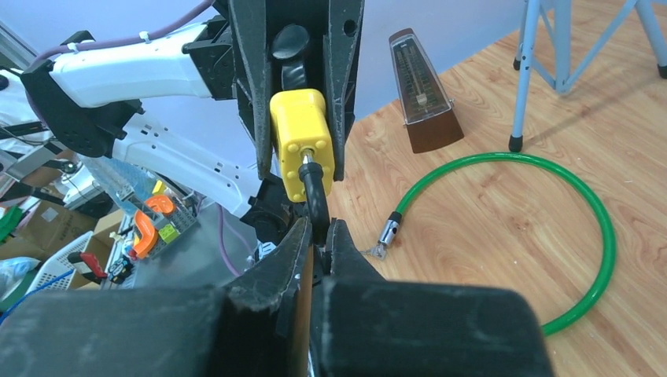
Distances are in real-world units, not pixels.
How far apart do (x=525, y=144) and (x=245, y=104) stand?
48.0 centimetres

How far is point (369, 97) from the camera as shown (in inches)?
31.23

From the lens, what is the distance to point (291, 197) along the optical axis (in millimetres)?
170

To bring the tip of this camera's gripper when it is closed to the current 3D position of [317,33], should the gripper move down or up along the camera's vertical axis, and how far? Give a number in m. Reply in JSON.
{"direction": "up", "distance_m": 0.102}

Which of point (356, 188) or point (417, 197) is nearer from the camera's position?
point (417, 197)

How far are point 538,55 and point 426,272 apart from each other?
48.3 cm

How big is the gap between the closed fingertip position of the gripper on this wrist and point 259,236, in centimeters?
40.2

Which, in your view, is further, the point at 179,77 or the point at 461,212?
the point at 461,212

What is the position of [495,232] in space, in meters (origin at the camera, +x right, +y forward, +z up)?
(0.226, 0.459, -0.063)

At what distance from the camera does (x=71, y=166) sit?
3.880 feet

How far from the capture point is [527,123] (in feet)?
1.807

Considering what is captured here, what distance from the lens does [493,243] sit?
0.452 m

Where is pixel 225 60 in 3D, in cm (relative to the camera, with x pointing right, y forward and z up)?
(-9.3, 29.8, 11.2)

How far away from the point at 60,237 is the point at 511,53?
3.171 meters

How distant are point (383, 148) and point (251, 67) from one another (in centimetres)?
52.7

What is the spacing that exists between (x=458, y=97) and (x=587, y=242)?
365mm

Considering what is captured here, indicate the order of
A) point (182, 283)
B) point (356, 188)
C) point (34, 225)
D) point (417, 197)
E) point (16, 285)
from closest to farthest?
point (417, 197) < point (356, 188) < point (182, 283) < point (16, 285) < point (34, 225)

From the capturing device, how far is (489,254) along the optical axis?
0.445m

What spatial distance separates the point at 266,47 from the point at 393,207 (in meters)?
0.432

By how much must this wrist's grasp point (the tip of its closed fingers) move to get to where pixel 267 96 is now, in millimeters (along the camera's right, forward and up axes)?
(-25, 19, 63)

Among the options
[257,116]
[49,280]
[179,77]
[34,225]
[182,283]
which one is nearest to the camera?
[257,116]

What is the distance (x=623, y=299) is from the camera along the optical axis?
1.148 ft

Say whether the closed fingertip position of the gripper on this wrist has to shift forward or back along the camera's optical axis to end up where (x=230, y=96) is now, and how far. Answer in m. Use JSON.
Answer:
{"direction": "forward", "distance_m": 0.179}

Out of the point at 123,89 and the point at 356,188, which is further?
the point at 356,188

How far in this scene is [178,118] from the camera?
2.416ft

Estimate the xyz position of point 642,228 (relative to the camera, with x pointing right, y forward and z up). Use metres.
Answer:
(0.358, 0.383, -0.048)

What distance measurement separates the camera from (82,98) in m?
0.378
